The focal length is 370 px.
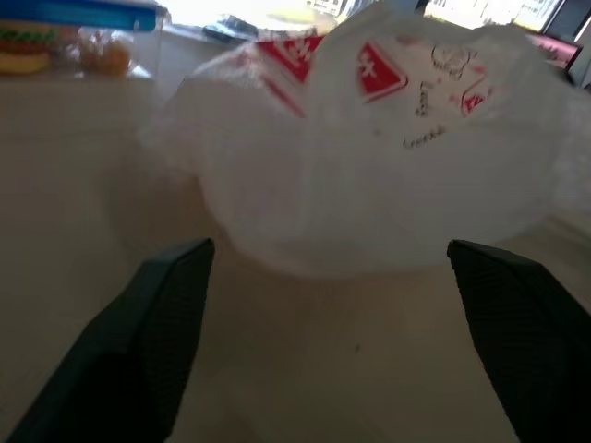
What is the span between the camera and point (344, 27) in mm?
155

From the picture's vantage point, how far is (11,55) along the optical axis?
286 mm

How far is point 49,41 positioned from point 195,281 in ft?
1.119

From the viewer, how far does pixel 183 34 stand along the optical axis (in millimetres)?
526

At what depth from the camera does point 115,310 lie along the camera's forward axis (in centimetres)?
6.3

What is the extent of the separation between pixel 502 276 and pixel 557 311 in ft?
0.044

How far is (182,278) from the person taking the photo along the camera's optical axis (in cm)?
7.5

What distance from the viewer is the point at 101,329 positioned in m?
0.060

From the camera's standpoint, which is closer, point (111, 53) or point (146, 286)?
point (146, 286)

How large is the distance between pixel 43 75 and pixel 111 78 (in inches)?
1.94

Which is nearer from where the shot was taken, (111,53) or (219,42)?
(111,53)

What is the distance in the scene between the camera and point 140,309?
0.061 m

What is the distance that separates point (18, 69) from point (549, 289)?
36.8 cm

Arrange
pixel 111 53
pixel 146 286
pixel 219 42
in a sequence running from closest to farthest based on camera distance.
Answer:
1. pixel 146 286
2. pixel 111 53
3. pixel 219 42

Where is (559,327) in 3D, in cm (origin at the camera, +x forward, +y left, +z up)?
(6.2, -4.4, -1.7)

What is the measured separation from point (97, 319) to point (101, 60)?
1.133 feet

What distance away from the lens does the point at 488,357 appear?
80 mm

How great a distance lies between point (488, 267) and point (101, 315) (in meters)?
0.080

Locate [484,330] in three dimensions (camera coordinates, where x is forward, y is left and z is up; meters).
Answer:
(0.082, -0.042, -0.024)

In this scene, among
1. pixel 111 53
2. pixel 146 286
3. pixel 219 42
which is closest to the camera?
pixel 146 286

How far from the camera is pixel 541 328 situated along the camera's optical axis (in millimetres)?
65

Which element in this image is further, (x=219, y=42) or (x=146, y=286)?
(x=219, y=42)

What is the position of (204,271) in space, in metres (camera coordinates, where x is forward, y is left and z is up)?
(0.090, 0.023, -0.012)
